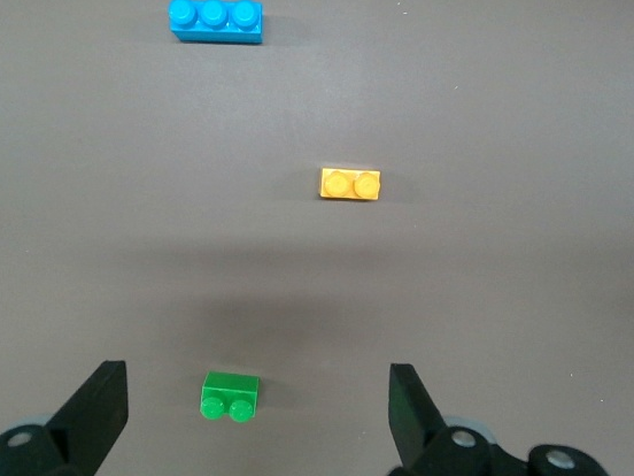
Since the blue brick at (211, 21) won't move, the yellow block at (339, 183) must go to the left in the image to meet it.
In this photo, the way the small green two-stud brick at (227, 392) must go, left or right, to reach the yellow block at (339, 183) is right.
Toward the yellow block at (339, 183), the small green two-stud brick at (227, 392) must move in the image in this vertical direction: up.
The blue brick at (211, 21) is the target; the vertical direction the yellow block at (339, 183) needs to travel in the image is up.
